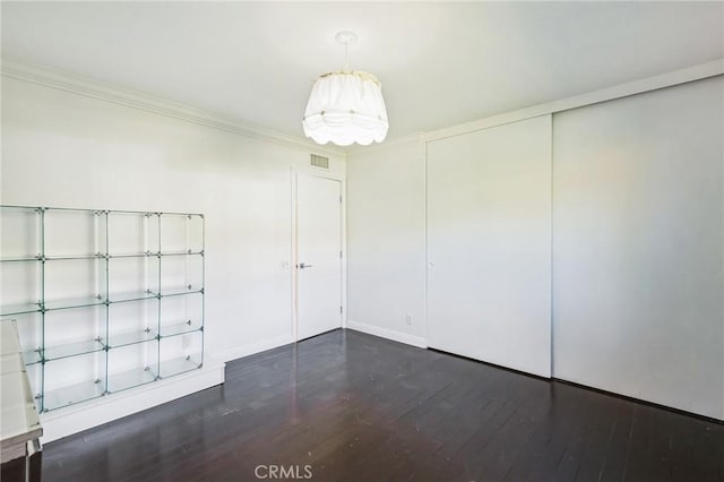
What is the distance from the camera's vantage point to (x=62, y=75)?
8.38 feet

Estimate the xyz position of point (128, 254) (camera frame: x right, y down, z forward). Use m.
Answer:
(-1.99, 0.11, 2.94)

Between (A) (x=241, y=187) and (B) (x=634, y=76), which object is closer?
(B) (x=634, y=76)

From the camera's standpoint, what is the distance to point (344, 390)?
3.01m

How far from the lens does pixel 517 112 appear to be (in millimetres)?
3367

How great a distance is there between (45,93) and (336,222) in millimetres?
3143

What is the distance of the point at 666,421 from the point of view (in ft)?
8.30

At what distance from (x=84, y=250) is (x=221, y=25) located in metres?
2.04

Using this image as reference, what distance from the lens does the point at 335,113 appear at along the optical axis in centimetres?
192

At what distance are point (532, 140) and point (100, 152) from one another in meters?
3.81

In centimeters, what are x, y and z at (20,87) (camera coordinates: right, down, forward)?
(-243, -109, 245)

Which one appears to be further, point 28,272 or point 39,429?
point 28,272

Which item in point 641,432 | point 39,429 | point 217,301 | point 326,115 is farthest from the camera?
point 217,301

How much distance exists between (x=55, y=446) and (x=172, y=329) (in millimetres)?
1118

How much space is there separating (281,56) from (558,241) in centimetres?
284

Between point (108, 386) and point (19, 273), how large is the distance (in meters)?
1.04

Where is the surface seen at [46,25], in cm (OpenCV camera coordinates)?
(-184, -126, 201)

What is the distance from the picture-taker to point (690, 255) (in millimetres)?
2602

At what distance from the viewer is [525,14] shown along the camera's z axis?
190 centimetres

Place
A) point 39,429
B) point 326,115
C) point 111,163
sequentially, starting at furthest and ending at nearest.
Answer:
1. point 111,163
2. point 326,115
3. point 39,429

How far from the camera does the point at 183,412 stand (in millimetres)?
2652

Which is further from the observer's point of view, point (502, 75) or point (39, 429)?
point (502, 75)

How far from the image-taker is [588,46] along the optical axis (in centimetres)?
222
